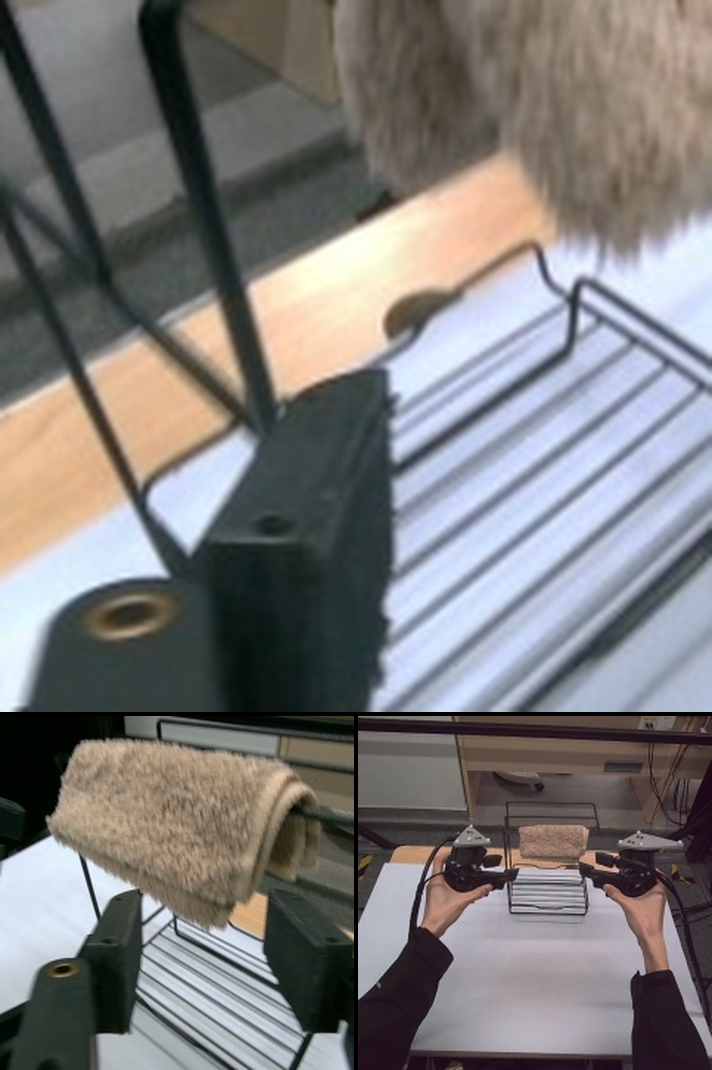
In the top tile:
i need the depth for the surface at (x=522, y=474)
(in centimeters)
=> 38.4cm
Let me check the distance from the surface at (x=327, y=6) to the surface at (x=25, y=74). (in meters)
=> 1.537m
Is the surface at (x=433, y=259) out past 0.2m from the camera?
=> Yes
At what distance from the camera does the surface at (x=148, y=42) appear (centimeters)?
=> 11.0cm
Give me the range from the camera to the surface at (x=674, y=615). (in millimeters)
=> 332mm
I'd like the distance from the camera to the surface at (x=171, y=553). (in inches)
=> 12.6in
